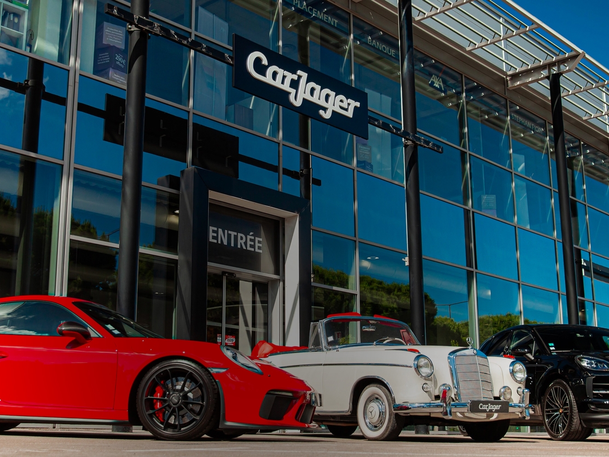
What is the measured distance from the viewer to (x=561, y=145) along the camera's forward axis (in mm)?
21206

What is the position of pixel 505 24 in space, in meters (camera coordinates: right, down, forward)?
(5.12, -5.19, 20.65)

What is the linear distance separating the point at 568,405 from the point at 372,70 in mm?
11084

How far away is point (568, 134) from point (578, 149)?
2.85 feet

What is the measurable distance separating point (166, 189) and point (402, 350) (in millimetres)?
6165

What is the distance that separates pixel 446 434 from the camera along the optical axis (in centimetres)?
1382

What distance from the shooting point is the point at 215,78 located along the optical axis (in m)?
15.1

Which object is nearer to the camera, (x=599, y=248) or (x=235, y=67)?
(x=235, y=67)

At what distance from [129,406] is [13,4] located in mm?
8186

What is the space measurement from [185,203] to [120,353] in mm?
7259

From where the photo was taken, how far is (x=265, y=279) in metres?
15.4

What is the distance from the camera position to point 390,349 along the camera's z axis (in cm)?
904

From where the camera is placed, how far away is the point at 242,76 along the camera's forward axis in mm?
11807

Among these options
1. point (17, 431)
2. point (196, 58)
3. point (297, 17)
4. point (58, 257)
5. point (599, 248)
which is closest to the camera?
point (17, 431)

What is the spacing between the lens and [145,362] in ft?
21.2

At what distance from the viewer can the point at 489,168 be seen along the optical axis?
22.8m

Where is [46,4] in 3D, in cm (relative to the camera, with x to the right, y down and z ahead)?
(-410, -357, 1258)

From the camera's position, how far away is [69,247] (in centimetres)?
1187

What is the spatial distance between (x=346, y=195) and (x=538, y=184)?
9.97m

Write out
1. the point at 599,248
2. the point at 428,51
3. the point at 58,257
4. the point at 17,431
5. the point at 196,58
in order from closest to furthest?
the point at 17,431
the point at 58,257
the point at 196,58
the point at 428,51
the point at 599,248

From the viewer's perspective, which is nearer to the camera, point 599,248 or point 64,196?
point 64,196

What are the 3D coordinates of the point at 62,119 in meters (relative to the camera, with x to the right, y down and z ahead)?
(-3.75, -1.70, 12.28)
